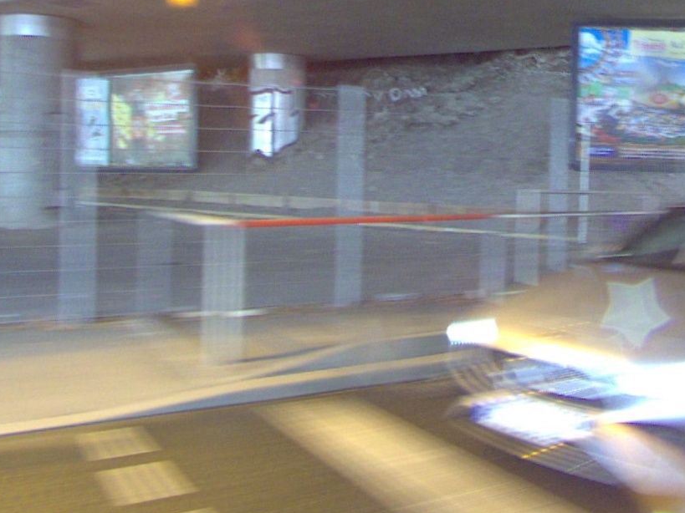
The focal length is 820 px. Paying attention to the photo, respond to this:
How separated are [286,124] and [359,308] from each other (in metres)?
15.7

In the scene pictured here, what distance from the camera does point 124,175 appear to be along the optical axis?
81.5 feet

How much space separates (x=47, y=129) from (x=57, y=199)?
1387mm

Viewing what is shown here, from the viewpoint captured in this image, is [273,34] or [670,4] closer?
[670,4]

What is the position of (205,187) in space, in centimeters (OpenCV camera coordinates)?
(-351, -173, 2146)

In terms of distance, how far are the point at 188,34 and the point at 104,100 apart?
6.47 m

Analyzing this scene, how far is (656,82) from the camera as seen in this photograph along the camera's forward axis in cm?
1571

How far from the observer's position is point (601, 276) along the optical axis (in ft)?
15.1

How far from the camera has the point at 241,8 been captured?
15840 mm

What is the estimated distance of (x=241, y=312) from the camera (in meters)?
7.93

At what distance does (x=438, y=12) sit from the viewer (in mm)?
15834

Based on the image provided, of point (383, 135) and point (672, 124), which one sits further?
point (383, 135)

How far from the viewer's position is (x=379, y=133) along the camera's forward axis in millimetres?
22043

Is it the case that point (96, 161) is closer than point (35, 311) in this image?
No

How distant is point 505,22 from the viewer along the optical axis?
17.0 metres

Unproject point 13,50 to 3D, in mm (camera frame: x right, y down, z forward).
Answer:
(-6681, -4056, 16863)

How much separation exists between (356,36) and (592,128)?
6.37 m

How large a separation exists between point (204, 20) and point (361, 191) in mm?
4983

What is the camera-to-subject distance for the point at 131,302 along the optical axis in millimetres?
8407

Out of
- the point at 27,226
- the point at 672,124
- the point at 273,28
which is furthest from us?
the point at 273,28

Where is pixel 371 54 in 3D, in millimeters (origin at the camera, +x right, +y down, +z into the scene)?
(832, -5517, 22965)

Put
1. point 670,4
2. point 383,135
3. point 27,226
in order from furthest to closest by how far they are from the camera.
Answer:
point 383,135, point 27,226, point 670,4

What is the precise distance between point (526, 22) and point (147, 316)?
1223 cm
